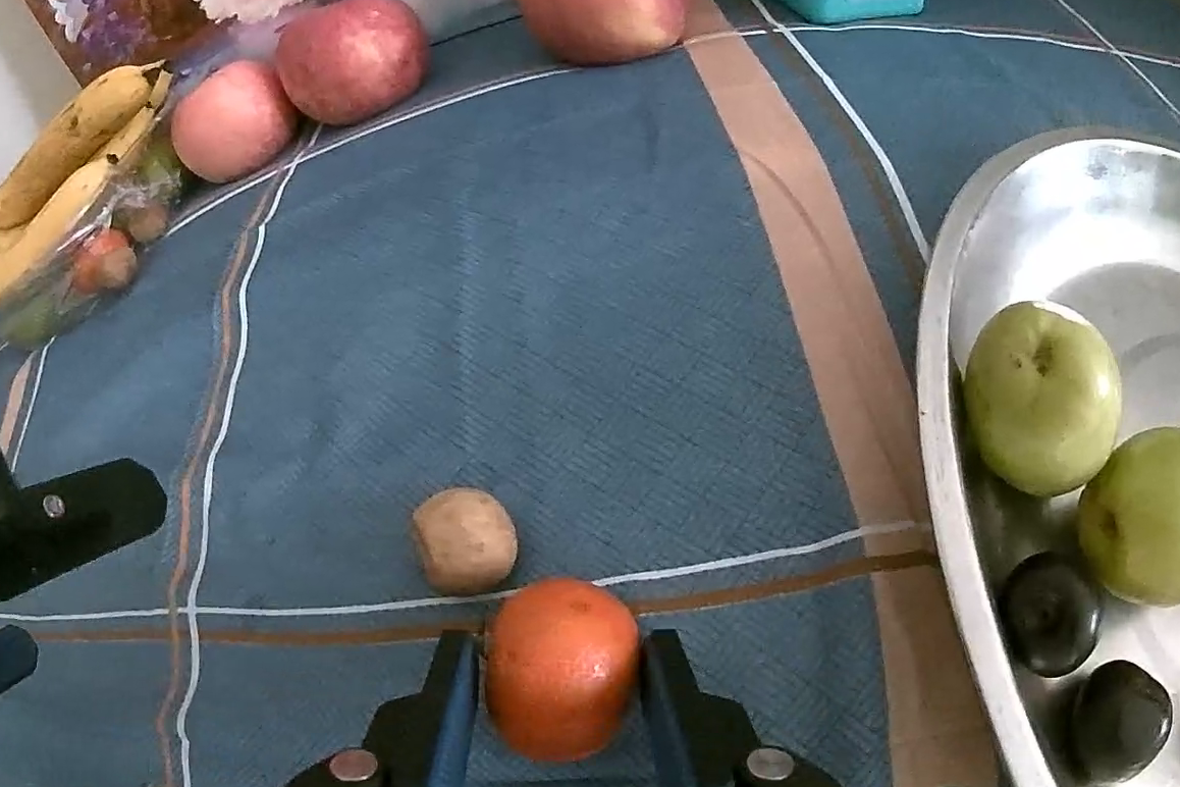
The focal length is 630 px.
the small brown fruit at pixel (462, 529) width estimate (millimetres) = 23
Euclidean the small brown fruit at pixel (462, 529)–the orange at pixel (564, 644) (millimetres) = 41
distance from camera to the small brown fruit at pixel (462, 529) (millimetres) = 140
